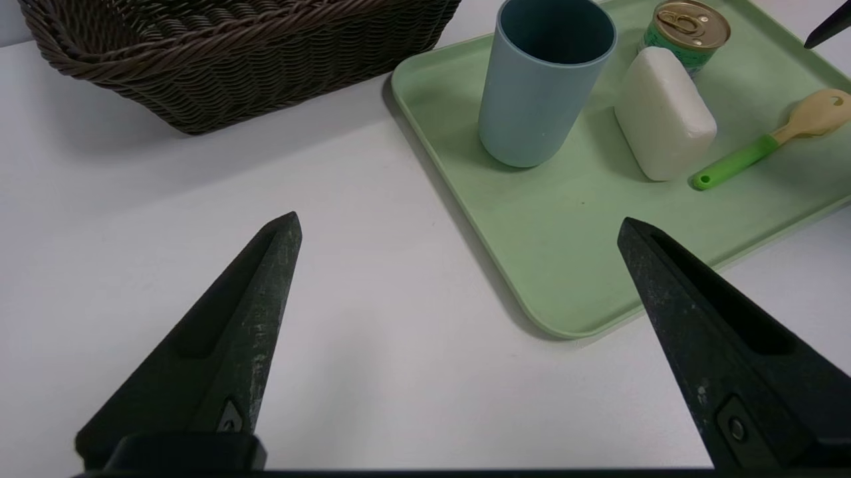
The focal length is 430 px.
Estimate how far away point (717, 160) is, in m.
0.342
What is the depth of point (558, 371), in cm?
26.2
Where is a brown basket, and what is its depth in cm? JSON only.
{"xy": [217, 60], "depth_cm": 25.9}
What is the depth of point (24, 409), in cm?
24.0
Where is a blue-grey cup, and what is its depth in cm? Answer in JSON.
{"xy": [556, 34], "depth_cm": 28.5}
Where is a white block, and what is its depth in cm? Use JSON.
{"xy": [666, 120], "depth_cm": 29.1}
